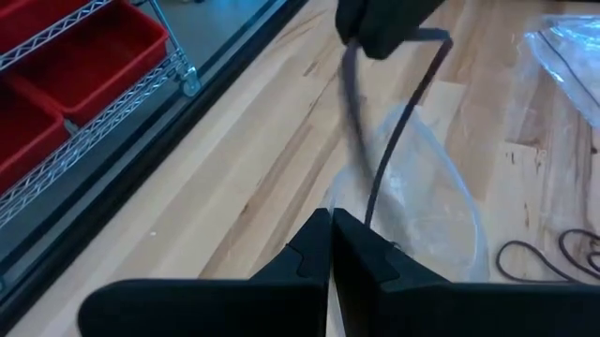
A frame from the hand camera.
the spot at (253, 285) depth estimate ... 3.4 centimeters
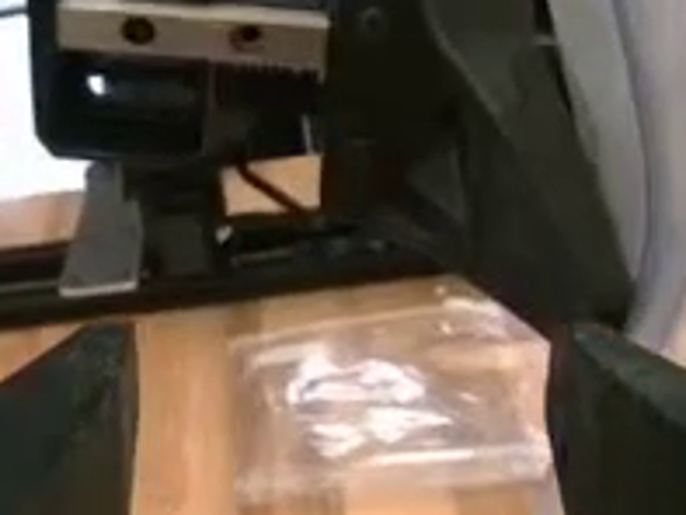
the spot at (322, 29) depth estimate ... 19.3 centimeters
